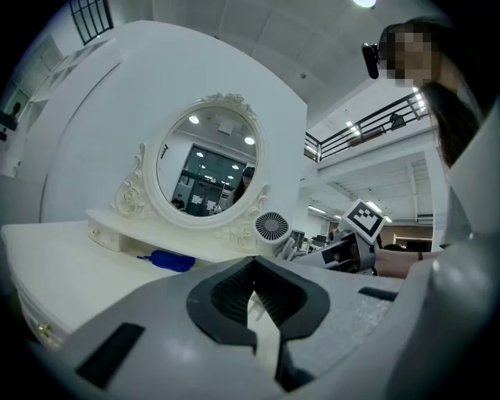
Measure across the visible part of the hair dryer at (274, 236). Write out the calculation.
Real span ≈ 5.3 cm
Endpoints: (266, 246), (288, 223)
Span in the image = √((288 − 266)² + (246 − 223)²) = 32 px
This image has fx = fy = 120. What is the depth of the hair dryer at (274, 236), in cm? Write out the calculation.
Distance = focal length × real span ÷ span in the image = 120 × 5.3 ÷ 32 = 19.9 cm
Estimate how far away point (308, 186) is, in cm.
322.8
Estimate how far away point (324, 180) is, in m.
2.722
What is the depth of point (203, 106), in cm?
49.2
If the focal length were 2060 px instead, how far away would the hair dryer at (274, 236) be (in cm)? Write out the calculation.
Distance = focal length × real span ÷ span in the image = 2060 × 5.3 ÷ 32 = 341.2 cm
